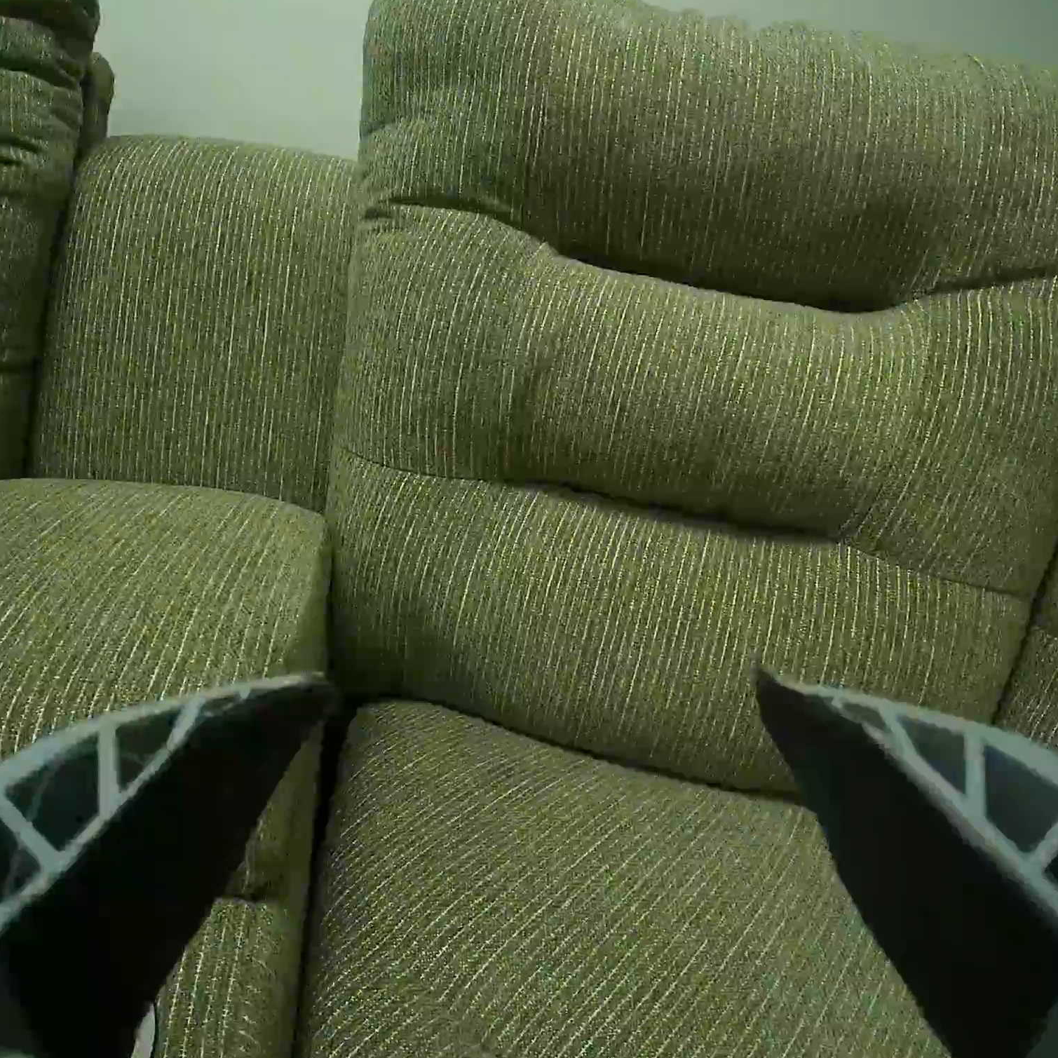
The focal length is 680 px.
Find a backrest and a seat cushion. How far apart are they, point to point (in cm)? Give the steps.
Backrest: pixel (731, 361), depth: about 53.0 cm
Seat cushion: pixel (594, 979), depth: about 35.3 cm
Offset across the image: about 39.5 cm
Depth offset = 53.0 - 35.3 = 17.7 cm
Straight-line distance = sqrt(offset across the image^2 + depth offset^2) = sqrt(39.5^2 + 17.7^2) = 43.3 cm
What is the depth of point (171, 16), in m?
0.784
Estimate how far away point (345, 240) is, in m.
0.673
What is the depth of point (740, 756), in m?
0.529
